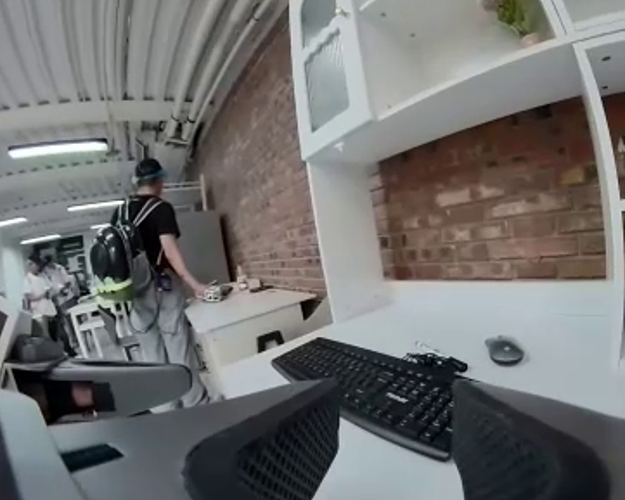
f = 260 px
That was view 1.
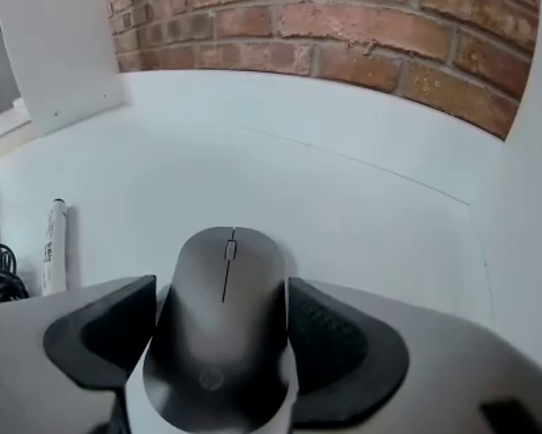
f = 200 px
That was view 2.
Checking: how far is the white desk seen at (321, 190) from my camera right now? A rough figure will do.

191mm

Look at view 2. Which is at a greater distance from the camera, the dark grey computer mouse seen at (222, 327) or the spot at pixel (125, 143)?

the spot at pixel (125, 143)

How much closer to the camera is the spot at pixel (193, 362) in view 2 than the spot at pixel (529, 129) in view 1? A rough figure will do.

412mm

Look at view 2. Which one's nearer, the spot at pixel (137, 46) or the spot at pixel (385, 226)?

the spot at pixel (385, 226)

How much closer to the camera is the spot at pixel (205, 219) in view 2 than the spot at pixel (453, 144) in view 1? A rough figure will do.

529mm

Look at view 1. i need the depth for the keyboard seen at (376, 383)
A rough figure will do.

385mm

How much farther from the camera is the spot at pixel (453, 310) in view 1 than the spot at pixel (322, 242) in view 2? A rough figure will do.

513mm

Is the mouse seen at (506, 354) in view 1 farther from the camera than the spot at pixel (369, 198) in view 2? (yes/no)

yes

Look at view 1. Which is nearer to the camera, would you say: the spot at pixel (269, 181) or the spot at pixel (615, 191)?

the spot at pixel (615, 191)

